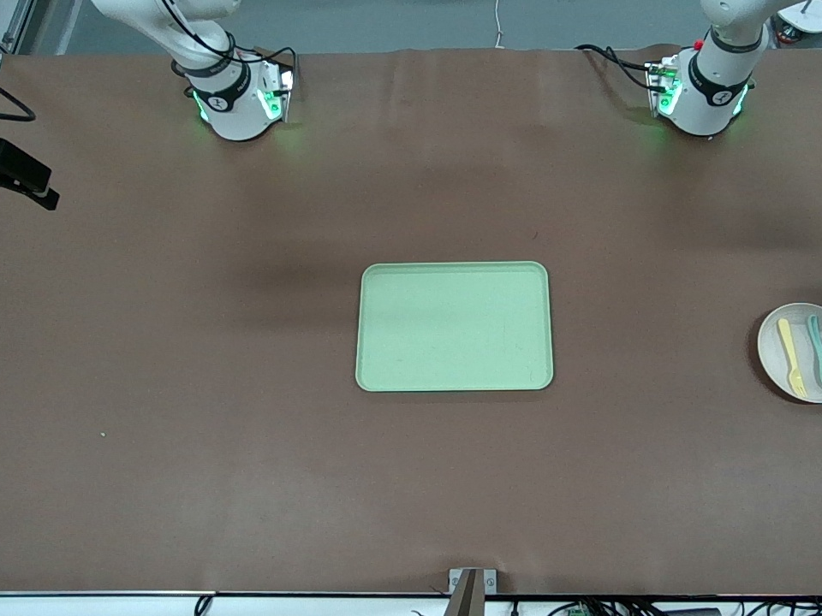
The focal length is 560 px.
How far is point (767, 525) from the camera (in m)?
0.99
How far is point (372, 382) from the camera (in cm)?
109.3
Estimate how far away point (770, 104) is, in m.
1.32
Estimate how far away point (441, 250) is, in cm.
119.3
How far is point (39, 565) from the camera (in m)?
0.99
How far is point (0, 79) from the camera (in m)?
1.37
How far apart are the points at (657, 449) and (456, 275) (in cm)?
51.2
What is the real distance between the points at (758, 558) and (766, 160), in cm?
82.8
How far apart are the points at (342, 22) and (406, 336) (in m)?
2.00
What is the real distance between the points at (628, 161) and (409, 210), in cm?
50.2
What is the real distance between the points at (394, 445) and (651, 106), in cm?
95.5
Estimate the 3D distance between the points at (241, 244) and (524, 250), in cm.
60.8
